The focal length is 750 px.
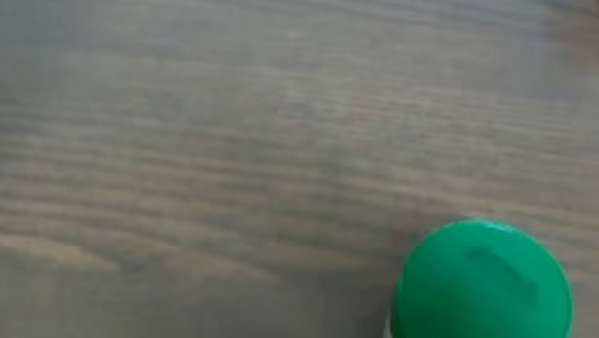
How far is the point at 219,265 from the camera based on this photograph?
368 mm

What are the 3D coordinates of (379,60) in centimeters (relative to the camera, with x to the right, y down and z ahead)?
(5.0, -6.5, 45.8)

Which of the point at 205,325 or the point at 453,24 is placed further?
the point at 453,24

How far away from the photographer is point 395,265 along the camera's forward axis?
36.8 cm

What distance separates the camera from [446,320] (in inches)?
10.13

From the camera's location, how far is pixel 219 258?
0.371 metres

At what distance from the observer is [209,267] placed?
0.368 m

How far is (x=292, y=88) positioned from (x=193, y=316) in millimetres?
151

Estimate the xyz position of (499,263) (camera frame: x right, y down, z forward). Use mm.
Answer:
(74, 35, 269)

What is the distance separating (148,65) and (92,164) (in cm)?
7.5

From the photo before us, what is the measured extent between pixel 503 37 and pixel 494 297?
0.842 ft

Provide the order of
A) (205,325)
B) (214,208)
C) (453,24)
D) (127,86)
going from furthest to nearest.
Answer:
(453,24) → (127,86) → (214,208) → (205,325)

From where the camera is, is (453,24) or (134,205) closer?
(134,205)

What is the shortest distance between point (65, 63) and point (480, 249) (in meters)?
0.280

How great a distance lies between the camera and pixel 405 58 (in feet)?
1.508

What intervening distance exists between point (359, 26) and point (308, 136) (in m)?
0.097

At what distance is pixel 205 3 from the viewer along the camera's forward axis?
1.596 feet

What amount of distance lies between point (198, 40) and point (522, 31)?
204 millimetres

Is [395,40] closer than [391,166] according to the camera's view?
No

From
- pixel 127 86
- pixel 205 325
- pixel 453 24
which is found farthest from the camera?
pixel 453 24

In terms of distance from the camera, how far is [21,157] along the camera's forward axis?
0.410 metres

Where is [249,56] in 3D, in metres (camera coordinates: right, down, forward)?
(-0.028, -0.066, 0.458)

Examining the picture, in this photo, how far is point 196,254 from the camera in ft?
1.221
